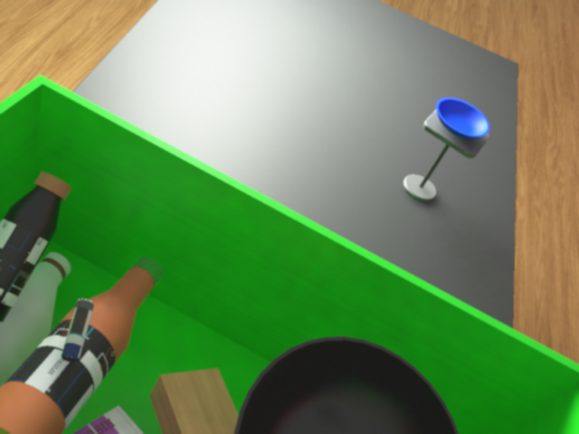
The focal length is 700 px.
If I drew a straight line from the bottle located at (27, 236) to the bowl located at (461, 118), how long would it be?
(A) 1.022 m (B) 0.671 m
(B) 0.671 m

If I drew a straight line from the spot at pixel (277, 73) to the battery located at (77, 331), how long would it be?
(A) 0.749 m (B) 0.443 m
(A) 0.749 m

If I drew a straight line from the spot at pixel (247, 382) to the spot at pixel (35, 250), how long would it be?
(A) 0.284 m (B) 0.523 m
(A) 0.284 m

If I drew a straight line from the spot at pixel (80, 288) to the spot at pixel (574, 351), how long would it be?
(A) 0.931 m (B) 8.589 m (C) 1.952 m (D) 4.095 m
(C) 1.952 m

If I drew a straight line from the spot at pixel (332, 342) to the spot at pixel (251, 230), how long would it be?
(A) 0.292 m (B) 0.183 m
(B) 0.183 m

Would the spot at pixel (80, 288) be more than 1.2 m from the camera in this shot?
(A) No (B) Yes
(A) No

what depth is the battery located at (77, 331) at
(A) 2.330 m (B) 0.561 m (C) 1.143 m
(B) 0.561 m

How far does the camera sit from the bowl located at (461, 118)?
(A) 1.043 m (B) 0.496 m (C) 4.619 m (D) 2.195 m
(A) 1.043 m

